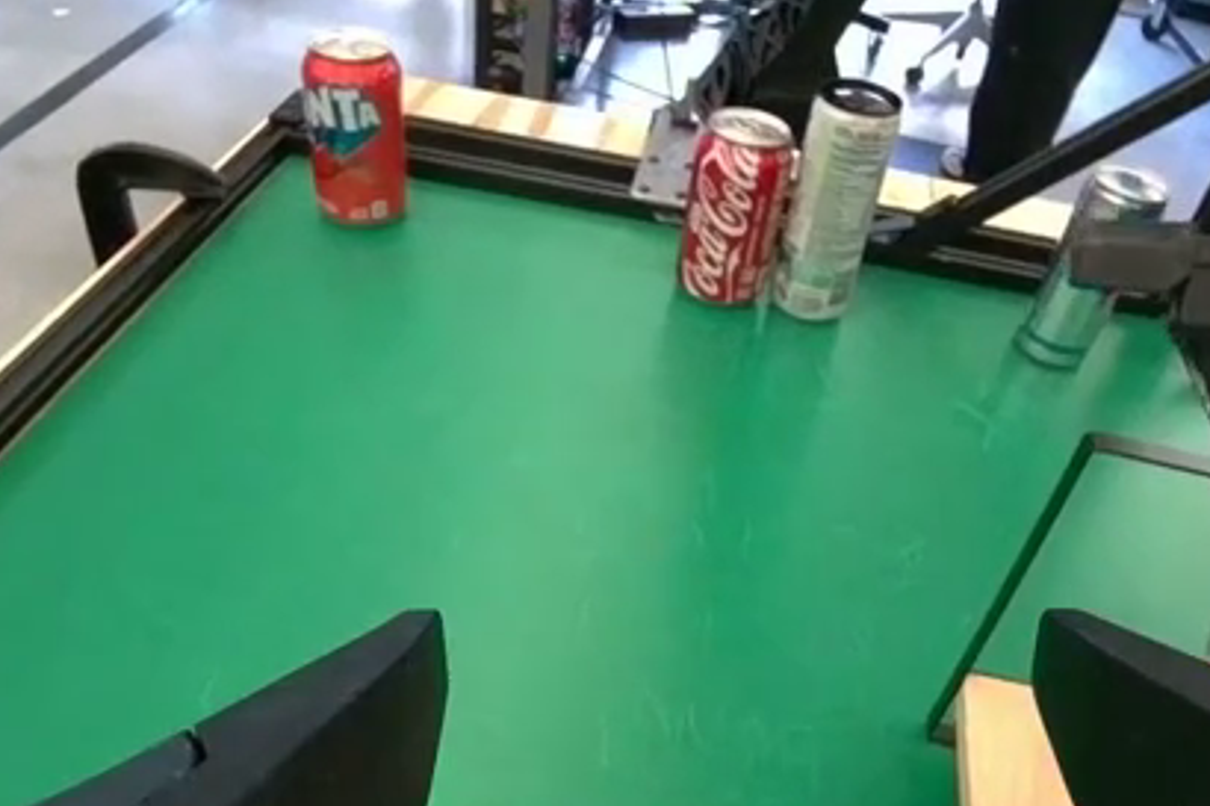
Question: How far should the jaws open to grab the red cola can at <748, 155> (cm)? A rough figure will do.
Answer: 6 cm.

Question: Measure longest side of the red cola can at <748, 155>. In cm, please. A rough figure will do.
Answer: 13 cm.

